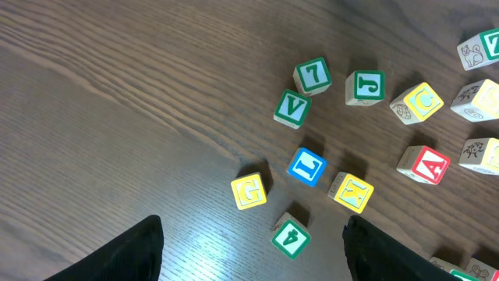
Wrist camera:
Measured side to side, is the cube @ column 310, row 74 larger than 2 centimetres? yes
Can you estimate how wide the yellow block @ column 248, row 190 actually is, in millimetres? 31 millimetres
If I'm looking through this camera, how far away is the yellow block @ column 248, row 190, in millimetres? 255 millimetres
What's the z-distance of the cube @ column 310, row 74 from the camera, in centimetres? 25.8 centimetres
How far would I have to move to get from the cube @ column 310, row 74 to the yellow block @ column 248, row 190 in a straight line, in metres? 0.133 metres
